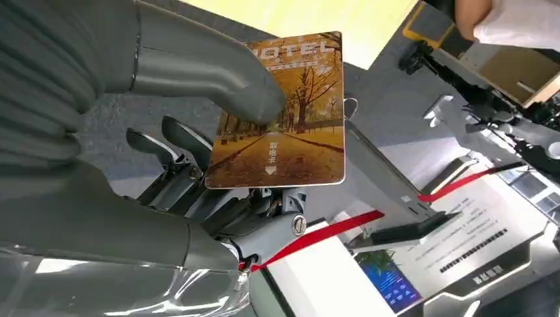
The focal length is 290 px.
> What is the distance between the camera and point column 491, row 84?
[A] 0.33 m
[B] 0.63 m
[C] 1.22 m
[D] 2.36 m
[D] 2.36 m
> What's the z-distance of point column 384, row 241 from the camera?
[A] 0.30 m
[B] 0.62 m
[C] 1.25 m
[C] 1.25 m
> Length of the straight line joining point column 351, row 183 and point column 384, row 241?
[A] 2.92 m
[B] 0.31 m
[C] 0.66 m
[D] 1.39 m
[B] 0.31 m
> What is the depth value of point column 425, row 60?
[A] 8.54 m
[B] 2.08 m
[C] 4.22 m
[D] 17.28 m
[B] 2.08 m
> Looking at this photo, what's the depth of point column 477, row 80?
[A] 2.52 m
[B] 4.28 m
[A] 2.52 m
> Depth to point column 351, row 183, please.
[A] 0.93 m
[B] 1.43 m
[B] 1.43 m
